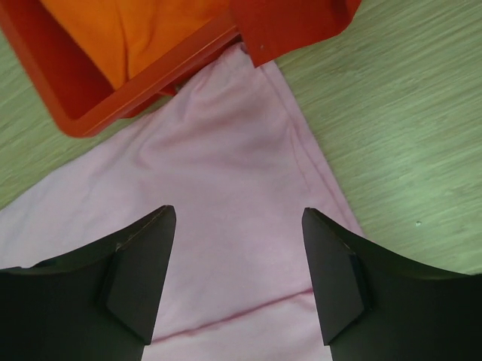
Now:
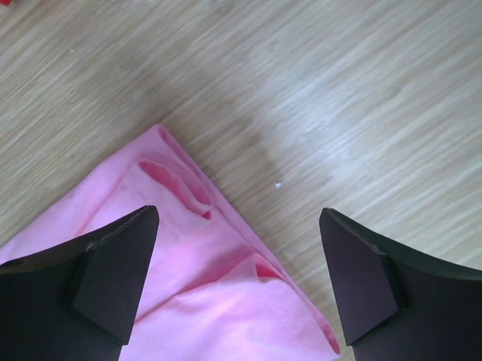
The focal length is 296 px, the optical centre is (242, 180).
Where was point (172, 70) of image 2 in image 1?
[358, 123]
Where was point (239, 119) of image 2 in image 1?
[399, 168]
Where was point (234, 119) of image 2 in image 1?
[396, 167]
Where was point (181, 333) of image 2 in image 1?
[302, 323]
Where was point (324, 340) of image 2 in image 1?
out of view
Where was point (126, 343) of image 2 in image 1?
on the gripper
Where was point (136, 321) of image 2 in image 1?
[271, 303]
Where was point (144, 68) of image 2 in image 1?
[338, 118]
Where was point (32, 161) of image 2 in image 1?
[240, 166]
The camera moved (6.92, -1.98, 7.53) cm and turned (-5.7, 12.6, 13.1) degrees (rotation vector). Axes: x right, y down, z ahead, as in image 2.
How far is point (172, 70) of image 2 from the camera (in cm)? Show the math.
Same point in image 1: (358, 123)
Lens distortion: small
With the camera's turn undone = (358, 123) rotated by (5.7, -12.6, -13.1) degrees = (272, 79)
Disparity in x = 272 - 172 = 100 px
Pixels from centre = 272 - 242 = 30 px
Depth = (focal length × move right - pixels from centre × move ahead) / disparity = (296 × 6.92 - 30 × 7.53) / 100 = (2048.32 - 225.9) / 100 = 1822.42 / 100 = 18.2 cm
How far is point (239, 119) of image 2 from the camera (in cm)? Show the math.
Same point in image 1: (399, 168)
Lens distortion: small
With the camera's turn undone = (399, 168) rotated by (5.7, -12.6, -13.1) degrees = (316, 115)
Disparity in x = 316 - 239 = 77 px
Pixels from centre = 316 - 242 = 74 px
Depth = (focal length × move right - pixels from centre × move ahead) / disparity = (296 × 6.92 - 74 × 7.53) / 77 = (2048.32 - 557.22) / 77 = 1491.1 / 77 = 19.4 cm
